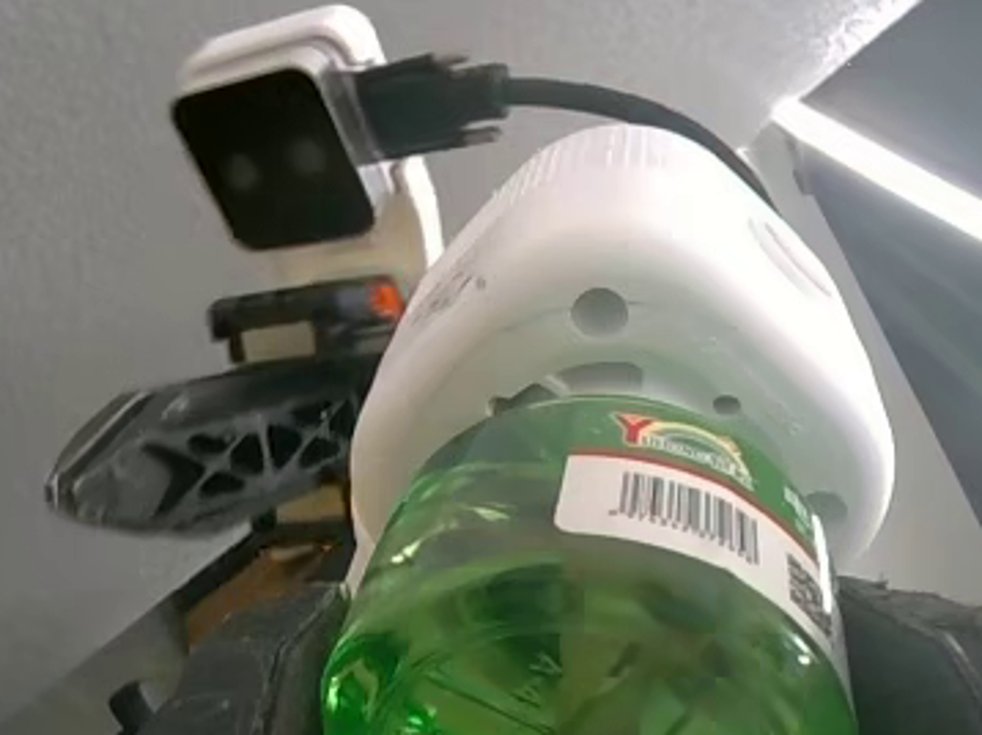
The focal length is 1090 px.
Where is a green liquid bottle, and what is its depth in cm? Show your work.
Pixel: (591, 725)
Opposite edges: (327, 669), (840, 669)
Size in the image = 840 - 327 = 513 px
Actual size ≈ 3.9 cm
Distance from the camera = focal length · actual size / size in the image = 1090 · 3.9 / 513 = 8.3 cm
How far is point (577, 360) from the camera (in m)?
0.109
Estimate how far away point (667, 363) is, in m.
0.108
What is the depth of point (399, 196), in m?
0.247
